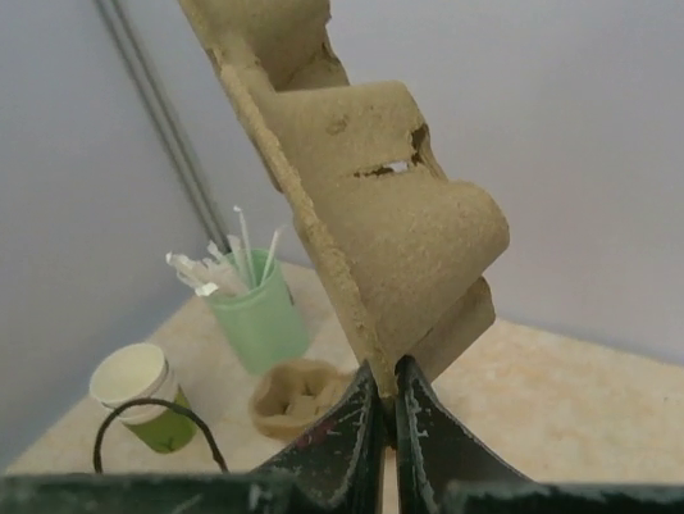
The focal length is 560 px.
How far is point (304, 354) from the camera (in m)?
0.828
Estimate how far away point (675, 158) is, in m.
0.556
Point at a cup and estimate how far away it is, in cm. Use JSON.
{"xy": [261, 323], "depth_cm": 74.5}
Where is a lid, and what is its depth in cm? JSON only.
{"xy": [130, 373], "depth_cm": 67.2}
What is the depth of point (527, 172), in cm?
65.0
